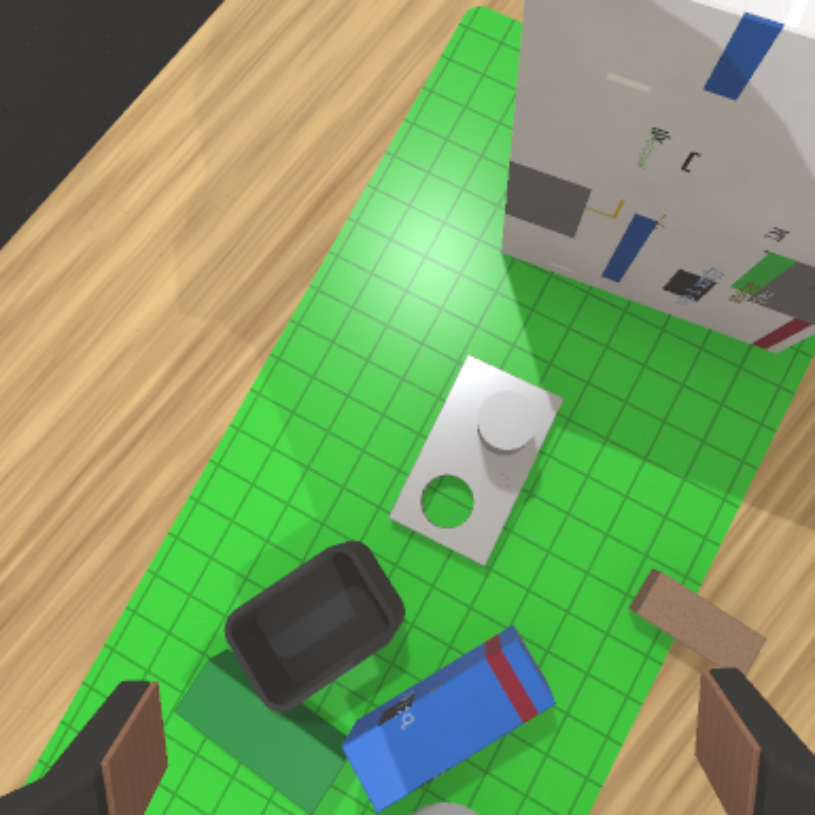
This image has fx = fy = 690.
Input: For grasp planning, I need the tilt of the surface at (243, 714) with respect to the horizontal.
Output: about 0 deg
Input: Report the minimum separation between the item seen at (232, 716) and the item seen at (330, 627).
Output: about 0.5cm
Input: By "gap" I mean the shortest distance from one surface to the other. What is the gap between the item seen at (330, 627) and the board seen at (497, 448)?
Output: about 2.1cm
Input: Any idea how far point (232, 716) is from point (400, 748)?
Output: about 8.8cm
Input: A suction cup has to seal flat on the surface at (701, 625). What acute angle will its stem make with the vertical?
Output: about 0 deg
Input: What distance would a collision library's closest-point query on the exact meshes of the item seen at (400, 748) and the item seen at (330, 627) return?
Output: about 2.8cm
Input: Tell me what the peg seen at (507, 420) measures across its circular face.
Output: about 2.9cm
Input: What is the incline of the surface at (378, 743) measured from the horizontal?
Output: about 1 deg
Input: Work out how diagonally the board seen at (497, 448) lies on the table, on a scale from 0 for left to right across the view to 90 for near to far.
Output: about 64 deg
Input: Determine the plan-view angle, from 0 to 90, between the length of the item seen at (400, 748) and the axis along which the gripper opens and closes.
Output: about 30 deg
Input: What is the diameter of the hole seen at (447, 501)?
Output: about 2.9cm
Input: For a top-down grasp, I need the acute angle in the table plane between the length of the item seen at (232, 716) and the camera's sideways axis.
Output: about 34 deg
